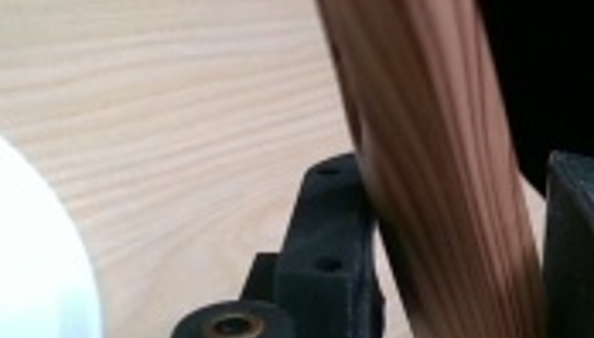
- the point at <534, 291> distance from viewpoint: 0.10 metres
- distance from camera to the point at <63, 83>: 0.33 metres
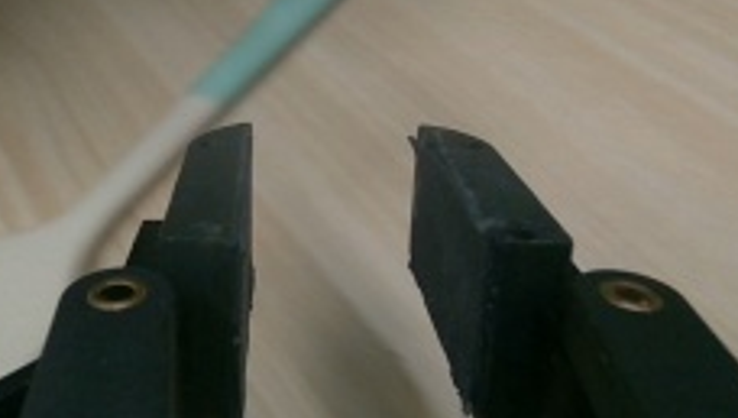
- the brush seen at <270, 43> distance from viewpoint: 0.16 metres
- distance from camera to the point at <279, 76>: 0.16 metres
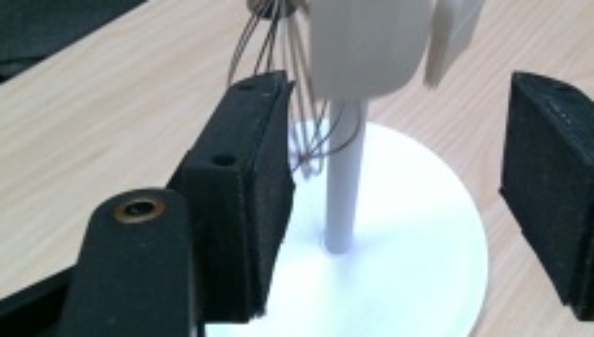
- the point at <486, 120> distance from viewpoint: 0.46 metres
- distance from camera to the spatula seen at <372, 24>: 0.18 metres
